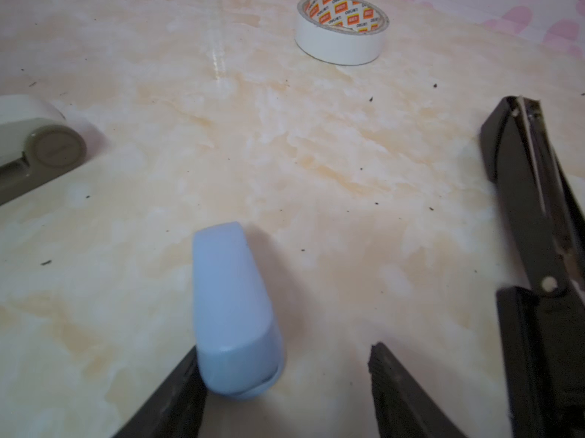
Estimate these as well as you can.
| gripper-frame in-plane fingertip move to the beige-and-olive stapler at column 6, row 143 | Left: 5.3 in, up: 2.5 in |
